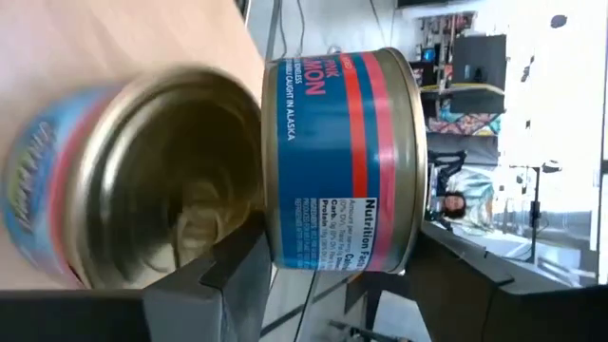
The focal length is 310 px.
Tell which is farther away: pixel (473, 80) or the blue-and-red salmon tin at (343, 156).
pixel (473, 80)
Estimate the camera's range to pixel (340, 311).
330.1 centimetres
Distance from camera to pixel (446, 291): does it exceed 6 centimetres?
yes
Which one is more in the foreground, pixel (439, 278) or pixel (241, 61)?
pixel (439, 278)
